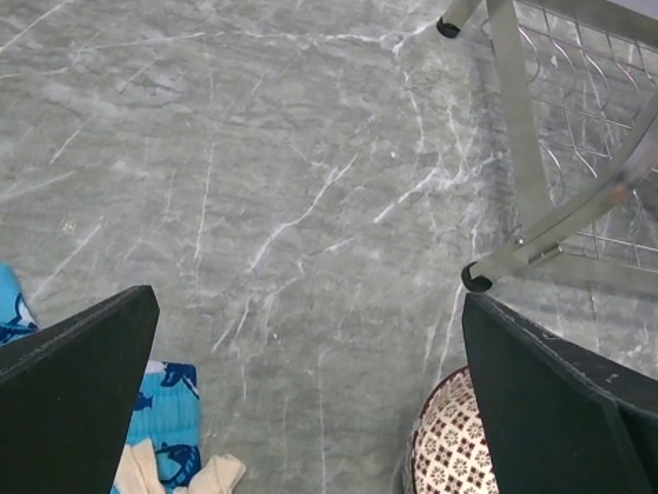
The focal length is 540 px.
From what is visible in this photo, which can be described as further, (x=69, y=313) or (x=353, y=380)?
(x=353, y=380)

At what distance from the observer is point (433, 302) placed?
38.5 centimetres

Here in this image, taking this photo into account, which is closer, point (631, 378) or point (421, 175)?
point (631, 378)

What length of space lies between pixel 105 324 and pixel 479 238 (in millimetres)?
350

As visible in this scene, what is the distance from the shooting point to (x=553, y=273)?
0.435 metres

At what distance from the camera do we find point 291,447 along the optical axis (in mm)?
312

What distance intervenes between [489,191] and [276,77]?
196 mm

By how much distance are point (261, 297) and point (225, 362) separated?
47mm

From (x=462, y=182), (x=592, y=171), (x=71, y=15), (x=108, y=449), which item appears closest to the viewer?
(x=108, y=449)

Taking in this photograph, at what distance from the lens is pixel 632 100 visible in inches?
22.75

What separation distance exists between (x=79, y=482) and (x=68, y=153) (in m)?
0.279

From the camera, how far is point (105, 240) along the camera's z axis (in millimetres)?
324

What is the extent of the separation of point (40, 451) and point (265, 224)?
10.94 inches

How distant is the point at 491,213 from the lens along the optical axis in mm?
439

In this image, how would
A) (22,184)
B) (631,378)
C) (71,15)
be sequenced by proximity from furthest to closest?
(71,15)
(22,184)
(631,378)

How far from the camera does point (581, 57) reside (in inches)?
22.70

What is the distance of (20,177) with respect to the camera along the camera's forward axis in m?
0.322

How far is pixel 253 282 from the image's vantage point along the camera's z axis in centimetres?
34.5

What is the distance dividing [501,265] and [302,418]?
0.170 m

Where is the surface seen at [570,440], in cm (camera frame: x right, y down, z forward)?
(3.8, 3.0, 8.4)

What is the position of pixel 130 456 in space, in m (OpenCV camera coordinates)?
(-0.097, 0.102, 0.264)

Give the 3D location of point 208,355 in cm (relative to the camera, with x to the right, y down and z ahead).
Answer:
(-7.0, 6.3, 31.7)

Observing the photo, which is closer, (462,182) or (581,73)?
(462,182)
